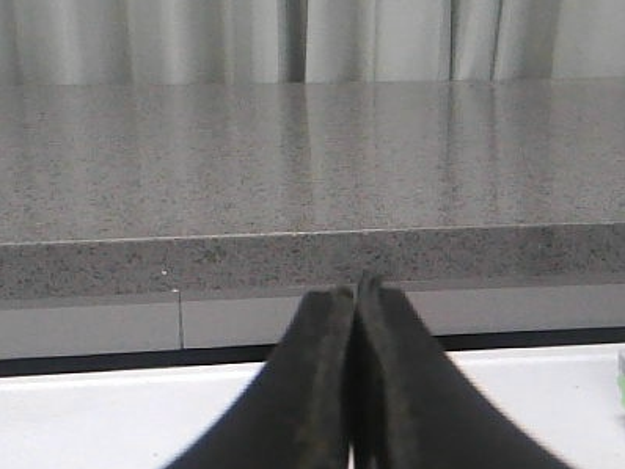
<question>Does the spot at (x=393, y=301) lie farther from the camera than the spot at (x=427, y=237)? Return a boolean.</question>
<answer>false</answer>
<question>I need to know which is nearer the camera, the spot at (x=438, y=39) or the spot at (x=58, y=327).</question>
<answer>the spot at (x=58, y=327)</answer>
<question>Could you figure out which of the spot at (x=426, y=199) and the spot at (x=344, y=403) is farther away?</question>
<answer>the spot at (x=426, y=199)</answer>
